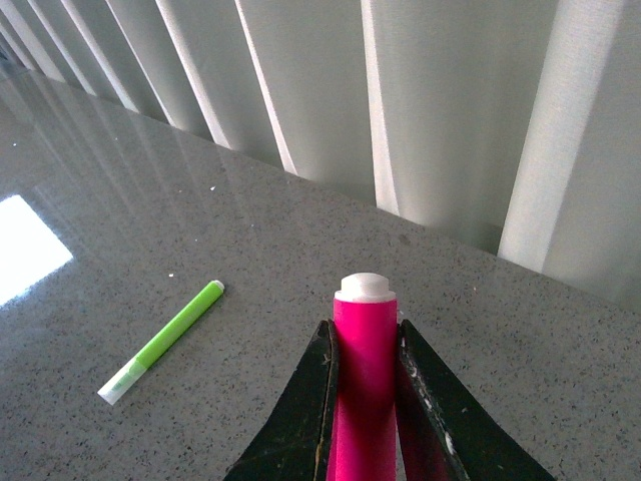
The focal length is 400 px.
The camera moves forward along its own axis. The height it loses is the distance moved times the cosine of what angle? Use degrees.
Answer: 48 degrees
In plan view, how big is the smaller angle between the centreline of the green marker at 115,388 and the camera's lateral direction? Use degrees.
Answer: 54 degrees
